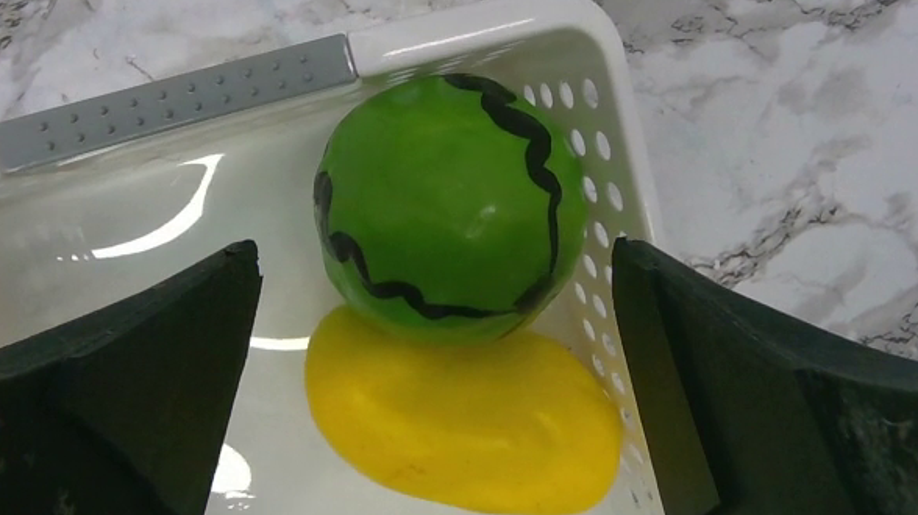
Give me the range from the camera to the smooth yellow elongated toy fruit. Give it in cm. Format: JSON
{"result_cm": 18.8}
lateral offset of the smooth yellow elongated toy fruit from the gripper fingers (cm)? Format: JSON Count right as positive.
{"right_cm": 0.7}
